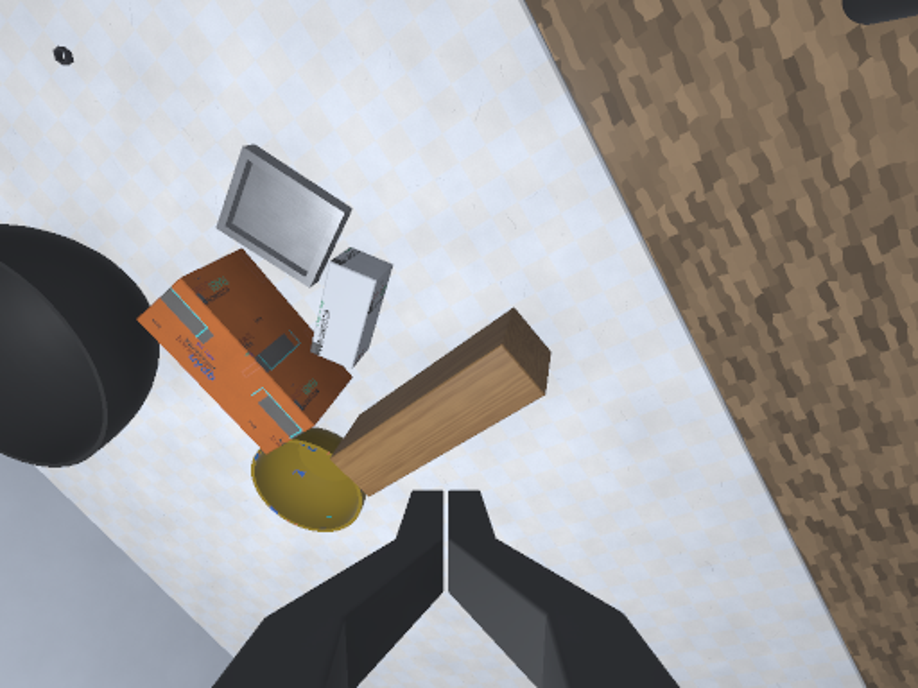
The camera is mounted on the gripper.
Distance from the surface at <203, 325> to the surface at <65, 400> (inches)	8 inches
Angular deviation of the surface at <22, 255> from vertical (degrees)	3°
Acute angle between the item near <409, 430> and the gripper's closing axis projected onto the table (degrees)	42°
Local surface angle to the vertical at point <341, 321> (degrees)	90°
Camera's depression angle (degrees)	60°
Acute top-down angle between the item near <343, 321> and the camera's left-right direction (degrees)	71°
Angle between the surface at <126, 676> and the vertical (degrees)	0°
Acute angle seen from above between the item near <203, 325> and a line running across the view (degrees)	53°
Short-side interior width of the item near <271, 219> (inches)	2 inches
